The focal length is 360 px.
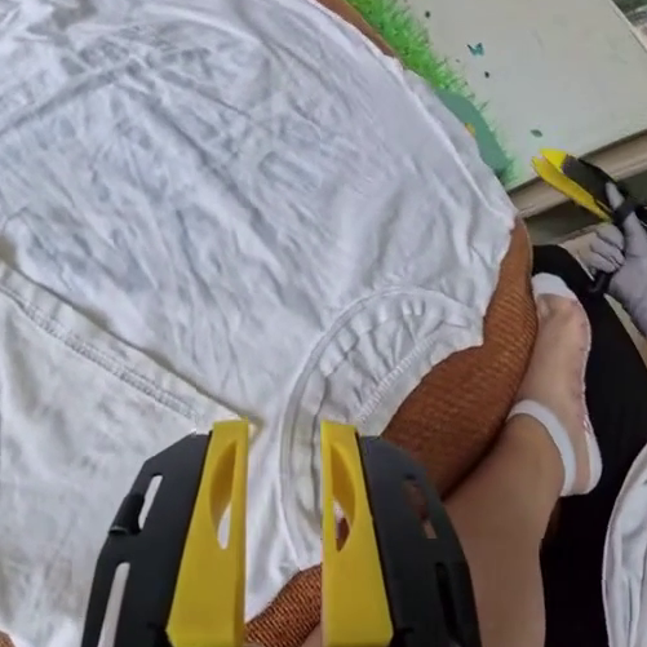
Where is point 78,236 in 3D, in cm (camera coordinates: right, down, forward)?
(-18.1, -7.7, 23.9)

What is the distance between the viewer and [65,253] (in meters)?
0.23

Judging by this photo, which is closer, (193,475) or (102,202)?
(193,475)

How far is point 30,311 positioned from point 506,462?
468 mm

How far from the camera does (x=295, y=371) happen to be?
291 mm

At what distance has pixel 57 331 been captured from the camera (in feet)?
0.69

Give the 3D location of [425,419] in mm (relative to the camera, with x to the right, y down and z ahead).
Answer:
(104, 92, 351)

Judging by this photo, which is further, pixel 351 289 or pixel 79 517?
pixel 351 289

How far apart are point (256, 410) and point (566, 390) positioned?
1.341 ft

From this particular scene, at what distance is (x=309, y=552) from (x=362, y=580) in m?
0.19

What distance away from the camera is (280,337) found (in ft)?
0.96

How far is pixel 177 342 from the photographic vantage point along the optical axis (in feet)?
0.83

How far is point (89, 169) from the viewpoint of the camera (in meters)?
0.26

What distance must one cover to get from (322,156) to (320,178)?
34 mm

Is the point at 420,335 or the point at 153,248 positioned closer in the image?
the point at 153,248

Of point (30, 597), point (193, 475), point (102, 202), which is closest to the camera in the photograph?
point (193, 475)

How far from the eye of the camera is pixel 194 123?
32.2 centimetres

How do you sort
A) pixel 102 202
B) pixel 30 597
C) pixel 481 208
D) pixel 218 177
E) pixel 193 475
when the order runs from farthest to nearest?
pixel 481 208 → pixel 218 177 → pixel 102 202 → pixel 30 597 → pixel 193 475

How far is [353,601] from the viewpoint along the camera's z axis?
0.06 metres

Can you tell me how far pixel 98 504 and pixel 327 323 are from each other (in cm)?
22.9

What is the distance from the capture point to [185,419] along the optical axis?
0.777ft

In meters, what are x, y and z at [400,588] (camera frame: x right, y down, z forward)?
(0.018, 0.053, 0.061)

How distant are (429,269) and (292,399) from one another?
0.22m
